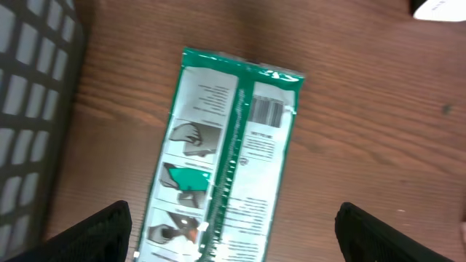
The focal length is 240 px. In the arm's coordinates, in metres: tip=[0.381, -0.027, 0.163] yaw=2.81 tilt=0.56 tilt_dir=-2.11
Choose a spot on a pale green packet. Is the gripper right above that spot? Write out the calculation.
Pale green packet: pixel (215, 185)
Where the gripper would land: (214, 176)
Error right in the image ~ 0.002 m
Error up in the image ~ -0.010 m
Image right, in the arm's axes = (cos(yaw), sin(yaw)) = (cos(2.81), sin(2.81)) = (-0.946, 0.326)
Image up, in the arm's axes = (-sin(yaw), cos(yaw)) = (-0.326, -0.946)
Move = error right * image right + error up * image up = 0.002 * (-0.946, 0.326) + (-0.010) * (-0.326, -0.946) = (0.001, 0.010) m
Goal = tip + move = (0.381, -0.027) + (0.001, 0.010) = (0.382, -0.017) m
Distance to move = sqrt(0.001**2 + 0.010**2) = 0.010 m
Lined up (within 0.02 m)? 0.010 < 0.02, so yes
